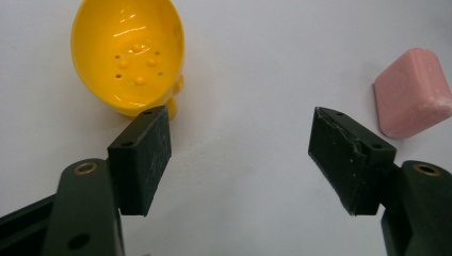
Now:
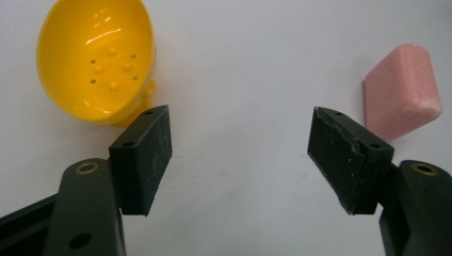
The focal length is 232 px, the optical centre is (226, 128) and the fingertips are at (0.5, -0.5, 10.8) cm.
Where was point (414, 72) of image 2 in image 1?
[426, 72]
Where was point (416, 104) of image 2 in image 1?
[432, 101]
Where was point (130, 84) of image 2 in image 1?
[156, 80]
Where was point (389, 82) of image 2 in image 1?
[401, 83]
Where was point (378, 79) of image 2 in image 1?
[390, 81]
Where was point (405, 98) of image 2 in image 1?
[421, 97]
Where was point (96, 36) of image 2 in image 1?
[121, 33]
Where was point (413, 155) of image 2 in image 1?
[424, 154]
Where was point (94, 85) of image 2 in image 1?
[119, 80]
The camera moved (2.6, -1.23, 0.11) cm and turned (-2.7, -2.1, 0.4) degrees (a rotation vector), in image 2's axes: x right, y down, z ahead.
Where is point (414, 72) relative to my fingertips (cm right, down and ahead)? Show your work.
Match in image 1: (426, 72)
Lens distortion: small
Without the rotation = (426, 72) rotated by (2.7, 2.1, -0.4) degrees = (444, 57)
Disparity in x = 444 - 414 = 30 px
Pixels from centre = 444 - 226 = 218 px
Depth = (focal length * move right - pixels from centre * move ahead) / disparity = (232 * 2.6 - 218 * 0.11) / 30 = (603.2 - 23.98) / 30 = 579.22 / 30 = 19.3 cm
Right of the camera: about 15.8 cm
Down from the camera: about -4.7 cm
Offset = (right, down, depth) - fingertips = (15.8, -4.7, 19.3) - (0.5, -0.5, 10.8) = (15.3, -4.2, 8.5) cm
Between the fingers? no
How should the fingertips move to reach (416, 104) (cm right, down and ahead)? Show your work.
Match in image 1: (432, 101)
Lens distortion: small
Without the rotation = (432, 101) rotated by (2.7, 2.1, -0.4) degrees = (449, 87)
Disparity in x = 449 - 416 = 33 px
Pixels from centre = 449 - 226 = 223 px
Depth = (focal length * move right - pixels from centre * move ahead) / disparity = (232 * 2.6 - 223 * 0.11) / 33 = (603.2 - 24.53) / 33 = 578.67 / 33 = 17.5 cm
Right of the camera: about 14.5 cm
Down from the camera: about -1.8 cm
Offset = (right, down, depth) - fingertips = (14.5, -1.8, 17.5) - (0.5, -0.5, 10.8) = (14.0, -1.3, 6.7) cm
Between the fingers? no
